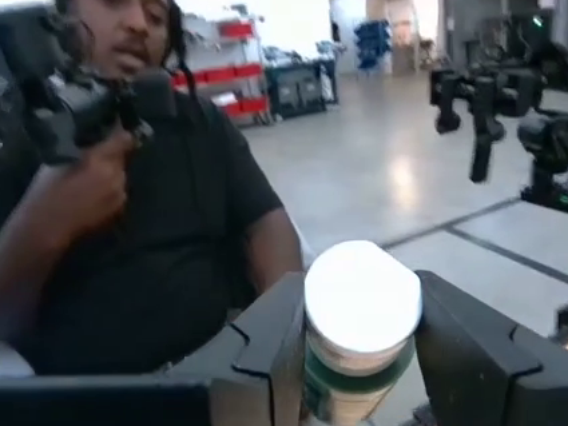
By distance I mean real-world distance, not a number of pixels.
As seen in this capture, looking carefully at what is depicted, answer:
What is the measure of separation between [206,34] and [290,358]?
489.6cm

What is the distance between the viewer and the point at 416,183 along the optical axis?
3.442m

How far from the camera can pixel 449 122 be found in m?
0.655

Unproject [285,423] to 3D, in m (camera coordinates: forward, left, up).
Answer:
(0.078, 0.000, -0.038)

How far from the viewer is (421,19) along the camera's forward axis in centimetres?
550.1

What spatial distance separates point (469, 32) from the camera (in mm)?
5350

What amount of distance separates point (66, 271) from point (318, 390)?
0.670 meters

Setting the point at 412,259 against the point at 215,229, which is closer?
the point at 215,229

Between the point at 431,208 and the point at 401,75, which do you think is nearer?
the point at 431,208

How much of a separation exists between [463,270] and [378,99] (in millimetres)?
4180

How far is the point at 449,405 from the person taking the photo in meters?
0.079

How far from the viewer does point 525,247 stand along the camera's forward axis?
2256 millimetres

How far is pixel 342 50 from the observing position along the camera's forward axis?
558.1 centimetres

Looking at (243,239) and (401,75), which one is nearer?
(243,239)

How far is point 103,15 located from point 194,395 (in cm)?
64.4

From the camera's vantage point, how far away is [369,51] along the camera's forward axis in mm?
5664

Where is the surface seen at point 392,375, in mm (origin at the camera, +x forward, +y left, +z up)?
(104, -27, -40)

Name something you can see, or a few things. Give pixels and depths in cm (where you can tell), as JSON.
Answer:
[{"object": "person", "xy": [114, 200]}, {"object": "white cap", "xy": [362, 305], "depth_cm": 9.4}]
